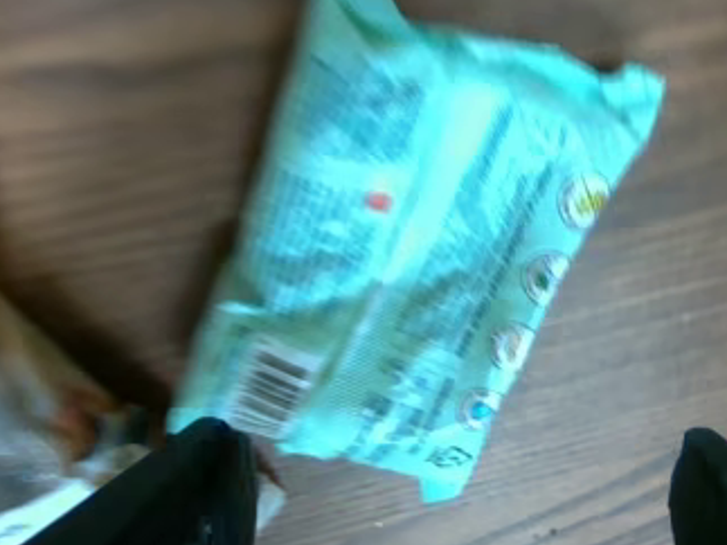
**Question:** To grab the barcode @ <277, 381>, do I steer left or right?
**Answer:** My answer: left.

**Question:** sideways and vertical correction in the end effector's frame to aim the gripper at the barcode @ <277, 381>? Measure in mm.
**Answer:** It's 41 mm left and 40 mm down in the gripper's frame.

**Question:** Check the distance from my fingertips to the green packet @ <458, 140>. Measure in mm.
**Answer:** Approximately 74 mm.

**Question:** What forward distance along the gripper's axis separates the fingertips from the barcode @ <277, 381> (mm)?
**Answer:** Approx. 63 mm.

